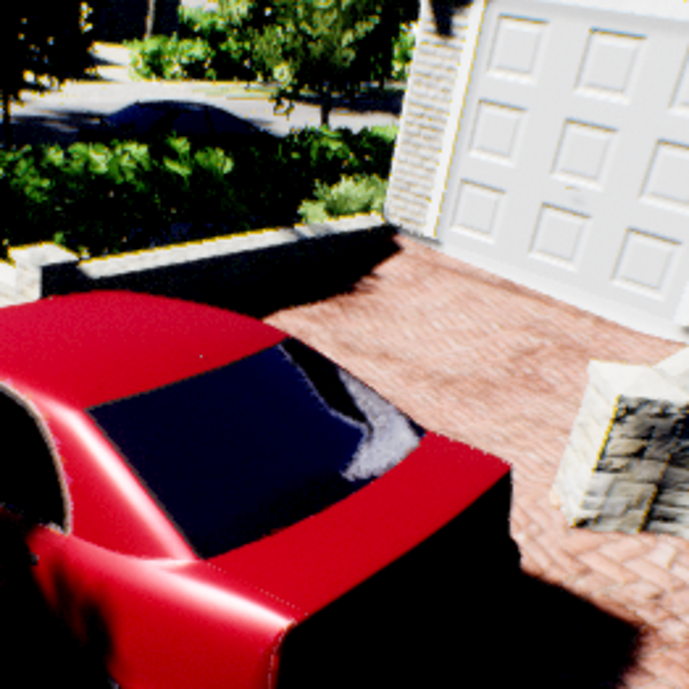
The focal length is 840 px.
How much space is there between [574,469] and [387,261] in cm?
634

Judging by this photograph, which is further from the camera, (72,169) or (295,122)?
(295,122)

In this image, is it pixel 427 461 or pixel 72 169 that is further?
pixel 72 169

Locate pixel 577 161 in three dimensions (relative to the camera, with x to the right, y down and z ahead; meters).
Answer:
(2.55, -1.97, 10.07)

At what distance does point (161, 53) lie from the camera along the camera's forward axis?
31610 millimetres

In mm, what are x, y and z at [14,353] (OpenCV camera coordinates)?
(-1446, 49, 3568)

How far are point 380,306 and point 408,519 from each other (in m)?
7.14

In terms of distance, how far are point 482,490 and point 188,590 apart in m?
1.30

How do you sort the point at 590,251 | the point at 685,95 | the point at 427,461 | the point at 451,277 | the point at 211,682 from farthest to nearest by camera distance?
the point at 451,277, the point at 590,251, the point at 685,95, the point at 427,461, the point at 211,682

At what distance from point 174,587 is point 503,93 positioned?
350 inches

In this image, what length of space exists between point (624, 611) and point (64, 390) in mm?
3055

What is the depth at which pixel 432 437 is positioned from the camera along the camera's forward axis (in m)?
3.84

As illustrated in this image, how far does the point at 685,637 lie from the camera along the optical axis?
427 centimetres

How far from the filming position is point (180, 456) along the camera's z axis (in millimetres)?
3084

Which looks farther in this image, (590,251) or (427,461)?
(590,251)

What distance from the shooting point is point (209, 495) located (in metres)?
2.98

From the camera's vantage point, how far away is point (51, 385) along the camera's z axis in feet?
10.7

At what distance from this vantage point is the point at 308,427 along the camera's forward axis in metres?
3.47

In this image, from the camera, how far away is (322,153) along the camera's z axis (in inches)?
586

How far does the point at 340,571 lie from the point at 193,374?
1.14 m

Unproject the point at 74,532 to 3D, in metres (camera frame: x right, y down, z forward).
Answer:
(-1.01, 0.71, 3.00)

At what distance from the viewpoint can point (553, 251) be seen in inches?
411

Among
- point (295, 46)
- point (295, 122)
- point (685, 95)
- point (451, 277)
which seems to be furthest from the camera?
point (295, 122)
